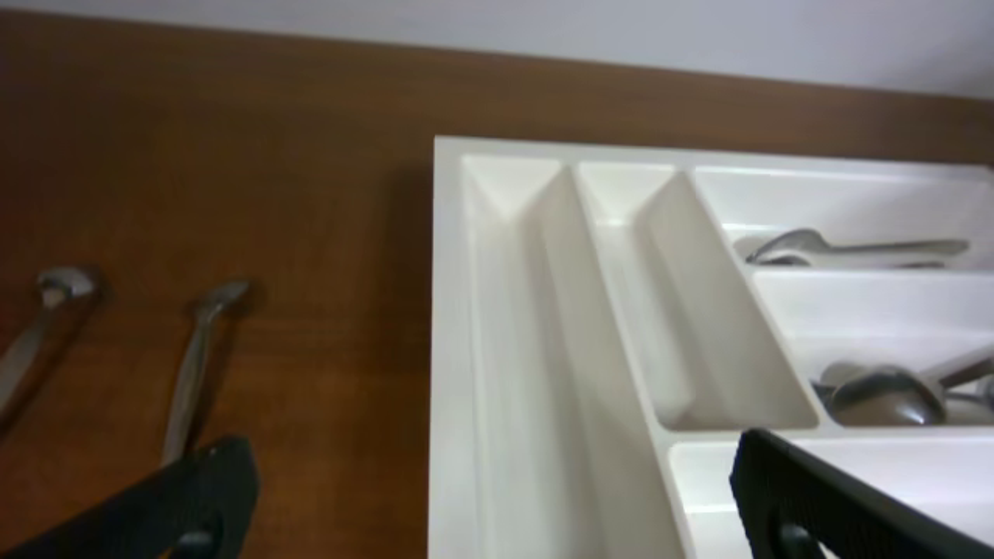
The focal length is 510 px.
| the spoon located at (222, 295) forward distance from tips along the tool axis | 18.3 cm. |
| end effector lateral offset to the spoon located at (222, 295) | 15.8 cm to the left. |
| lateral correction for the utensil handle located at (22, 351) | Left. |
| the utensil handle located at (22, 351) depth from viewpoint | 25.2 cm. |
